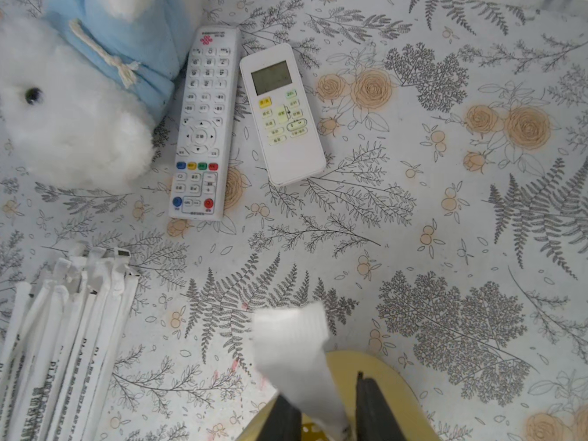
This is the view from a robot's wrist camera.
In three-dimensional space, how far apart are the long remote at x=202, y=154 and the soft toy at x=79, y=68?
~9.9 centimetres
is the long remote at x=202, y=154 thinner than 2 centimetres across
No
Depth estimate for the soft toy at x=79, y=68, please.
~21.6 centimetres
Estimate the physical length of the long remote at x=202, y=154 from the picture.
~17.9 centimetres
